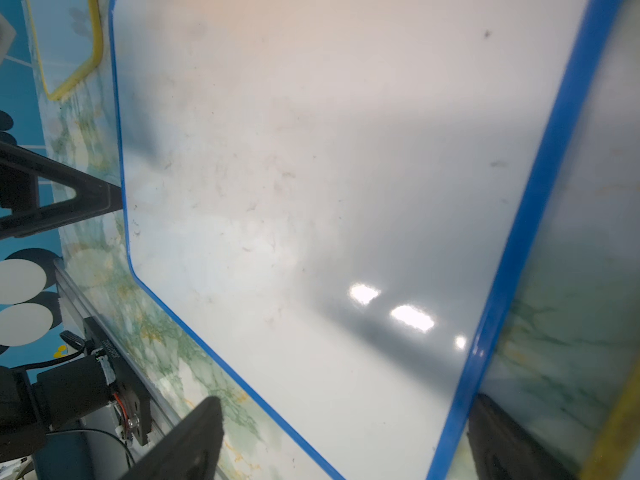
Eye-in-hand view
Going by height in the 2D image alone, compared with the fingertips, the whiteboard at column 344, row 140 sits higher.
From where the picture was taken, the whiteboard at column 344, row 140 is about 4.2 in away.
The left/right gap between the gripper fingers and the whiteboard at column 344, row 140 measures 0.1 in right.
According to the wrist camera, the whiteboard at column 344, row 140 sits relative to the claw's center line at 2.9 in up.
